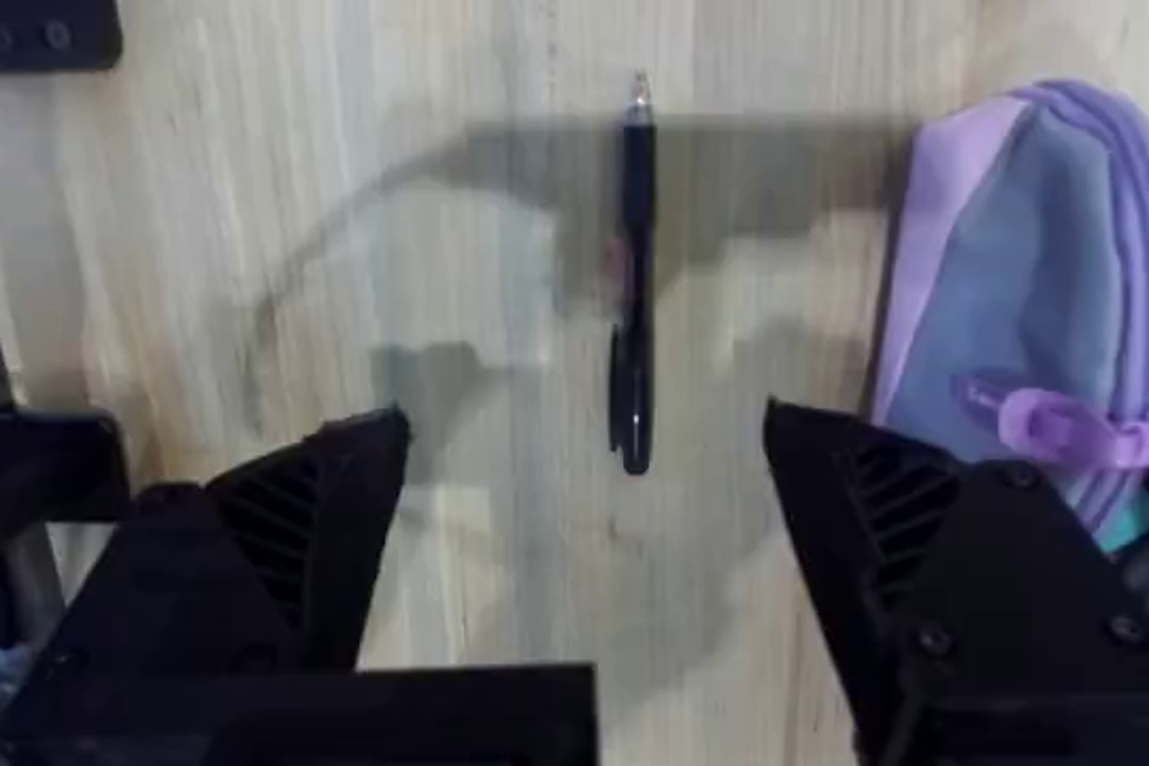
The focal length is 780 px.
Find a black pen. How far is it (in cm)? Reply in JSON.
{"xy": [630, 341], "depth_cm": 28.4}
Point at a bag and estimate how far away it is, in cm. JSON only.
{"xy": [1037, 371], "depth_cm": 21.3}
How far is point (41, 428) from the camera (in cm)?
29.9
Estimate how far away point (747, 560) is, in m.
0.314
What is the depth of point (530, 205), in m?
0.278
